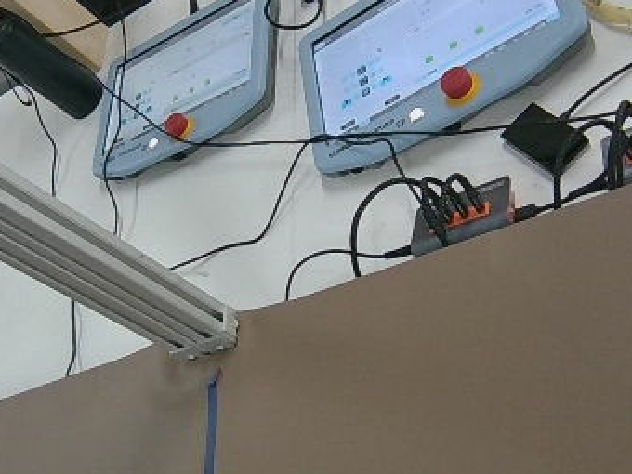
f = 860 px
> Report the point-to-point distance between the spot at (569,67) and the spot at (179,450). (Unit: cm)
Around 49.0 cm.
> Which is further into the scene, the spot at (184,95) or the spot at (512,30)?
That's the spot at (184,95).
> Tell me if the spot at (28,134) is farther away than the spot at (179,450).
yes
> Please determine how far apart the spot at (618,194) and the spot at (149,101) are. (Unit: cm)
The distance is about 71.9 cm.
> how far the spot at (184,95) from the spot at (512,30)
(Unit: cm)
Around 45.1 cm.
